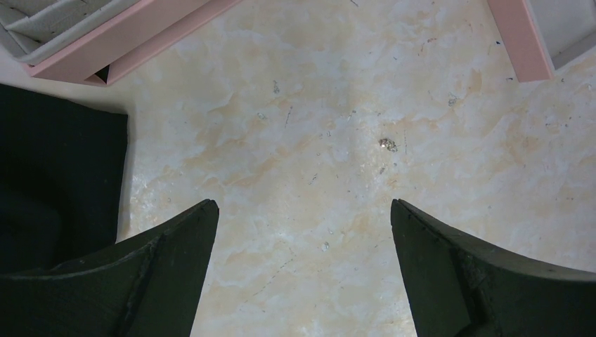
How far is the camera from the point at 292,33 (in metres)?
0.237

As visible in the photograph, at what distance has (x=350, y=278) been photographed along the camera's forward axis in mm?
286

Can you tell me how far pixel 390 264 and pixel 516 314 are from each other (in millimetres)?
239

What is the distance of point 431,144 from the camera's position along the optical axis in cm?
27.1

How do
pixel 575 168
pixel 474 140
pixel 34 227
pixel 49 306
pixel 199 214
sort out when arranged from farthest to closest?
1. pixel 575 168
2. pixel 474 140
3. pixel 34 227
4. pixel 199 214
5. pixel 49 306

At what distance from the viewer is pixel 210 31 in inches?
9.03

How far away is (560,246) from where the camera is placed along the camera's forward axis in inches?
12.29

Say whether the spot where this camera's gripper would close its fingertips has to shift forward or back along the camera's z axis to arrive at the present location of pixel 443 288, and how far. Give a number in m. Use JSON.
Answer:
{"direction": "back", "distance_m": 0.056}

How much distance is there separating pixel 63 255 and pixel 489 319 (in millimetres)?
267

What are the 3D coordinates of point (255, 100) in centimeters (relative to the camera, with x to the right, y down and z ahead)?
(-3.8, -5.4, 24.3)

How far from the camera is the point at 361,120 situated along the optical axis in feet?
0.847

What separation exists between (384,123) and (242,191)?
0.134m

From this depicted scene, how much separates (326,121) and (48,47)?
181 millimetres

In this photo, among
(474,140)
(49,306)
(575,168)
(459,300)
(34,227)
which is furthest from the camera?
(575,168)

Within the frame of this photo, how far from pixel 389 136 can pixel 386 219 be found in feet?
0.250

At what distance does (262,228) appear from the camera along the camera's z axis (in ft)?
0.867

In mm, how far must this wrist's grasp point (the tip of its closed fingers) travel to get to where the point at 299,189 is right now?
113

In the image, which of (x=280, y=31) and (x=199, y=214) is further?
(x=280, y=31)

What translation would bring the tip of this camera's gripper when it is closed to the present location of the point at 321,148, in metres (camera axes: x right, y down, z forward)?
(0.016, -0.036, 0.109)

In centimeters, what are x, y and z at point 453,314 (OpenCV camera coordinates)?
(4.4, 4.2, 8.7)

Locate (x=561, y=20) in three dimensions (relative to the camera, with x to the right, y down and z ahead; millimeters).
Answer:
(228, -130, 265)

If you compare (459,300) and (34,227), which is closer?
(459,300)

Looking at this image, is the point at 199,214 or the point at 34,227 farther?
the point at 34,227

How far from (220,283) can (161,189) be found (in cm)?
9.7

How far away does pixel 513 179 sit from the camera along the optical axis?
0.290 m

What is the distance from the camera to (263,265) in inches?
10.68

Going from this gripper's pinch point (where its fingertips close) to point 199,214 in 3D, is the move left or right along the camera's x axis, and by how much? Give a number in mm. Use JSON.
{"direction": "left", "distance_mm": 42}
